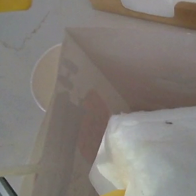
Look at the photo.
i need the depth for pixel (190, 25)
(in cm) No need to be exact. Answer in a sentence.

That's 37 centimetres.

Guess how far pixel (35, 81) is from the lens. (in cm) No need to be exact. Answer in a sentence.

I'd say 31 centimetres.

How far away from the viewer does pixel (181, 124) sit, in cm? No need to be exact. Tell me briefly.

Roughly 8 centimetres from the viewpoint.

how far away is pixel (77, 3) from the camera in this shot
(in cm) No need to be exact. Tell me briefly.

Roughly 46 centimetres from the viewpoint.

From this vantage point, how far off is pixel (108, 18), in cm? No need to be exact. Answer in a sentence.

That's 43 centimetres.

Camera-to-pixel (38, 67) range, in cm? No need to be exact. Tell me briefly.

Roughly 31 centimetres from the viewpoint.

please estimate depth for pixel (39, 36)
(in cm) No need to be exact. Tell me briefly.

Roughly 46 centimetres from the viewpoint.

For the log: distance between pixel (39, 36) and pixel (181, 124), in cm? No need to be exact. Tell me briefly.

Straight line: 42 centimetres.

